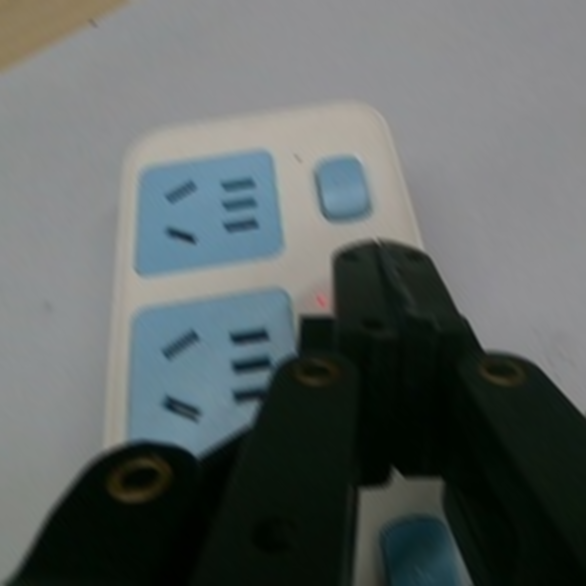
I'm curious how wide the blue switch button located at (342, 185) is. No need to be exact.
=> roughly 0.01 m
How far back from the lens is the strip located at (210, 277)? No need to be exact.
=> roughly 0.12 m
